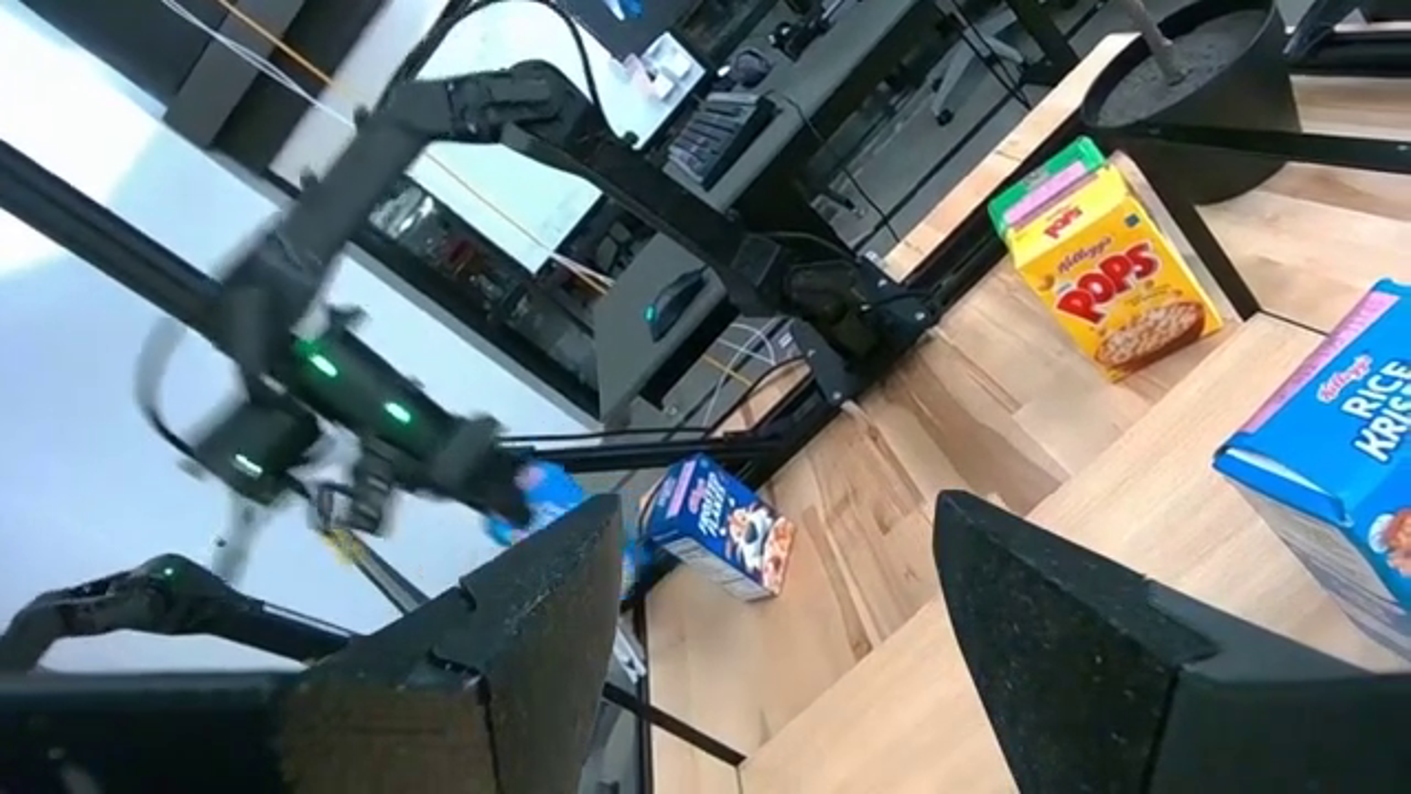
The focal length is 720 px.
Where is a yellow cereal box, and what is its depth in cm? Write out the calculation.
Pixel: (1105, 272)
Opposite edges: (1035, 172), (1163, 354)
Size in pixels = sqrt((1163 - 1035)**2 + (354 - 172)**2) = 223 px
True size ~ 14.3 cm
Distance = focal length * true size / size in pixels = 720 * 14.3 / 223 = 46.2 cm
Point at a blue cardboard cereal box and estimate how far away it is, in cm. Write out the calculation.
Pixel: (708, 521)
Opposite edges: (660, 486), (786, 570)
Size in pixels = sqrt((786 - 660)**2 + (570 - 486)**2) = 151 px
True size ~ 13.4 cm
Distance = focal length * true size / size in pixels = 720 * 13.4 / 151 = 63.9 cm
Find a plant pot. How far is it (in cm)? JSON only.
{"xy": [1226, 34], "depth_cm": 47.9}
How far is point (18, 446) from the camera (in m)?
2.49
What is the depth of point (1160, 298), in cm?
43.4
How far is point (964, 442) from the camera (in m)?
0.56
